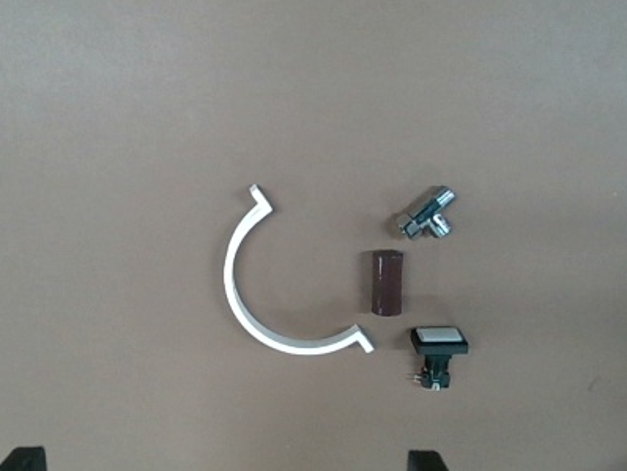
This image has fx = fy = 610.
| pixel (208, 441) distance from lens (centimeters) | 64 |
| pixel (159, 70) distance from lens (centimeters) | 57 |
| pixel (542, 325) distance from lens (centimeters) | 64 |
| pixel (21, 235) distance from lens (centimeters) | 58 |
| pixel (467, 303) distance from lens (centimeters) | 63 |
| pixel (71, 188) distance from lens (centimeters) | 58 |
